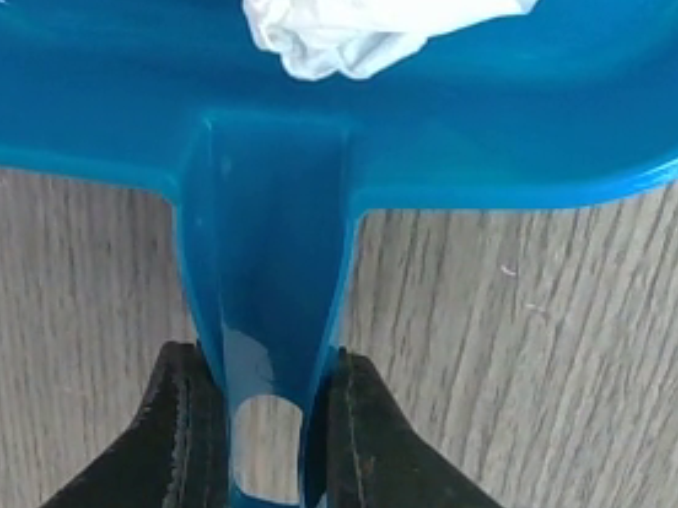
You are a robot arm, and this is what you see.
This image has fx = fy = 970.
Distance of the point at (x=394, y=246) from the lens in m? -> The depth is 0.149 meters.
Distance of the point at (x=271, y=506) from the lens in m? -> The depth is 0.147 meters.
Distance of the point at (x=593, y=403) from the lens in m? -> The depth is 0.164 meters.
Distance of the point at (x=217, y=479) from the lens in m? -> The depth is 0.094 meters.
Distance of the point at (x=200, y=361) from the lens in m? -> The depth is 0.131 meters.
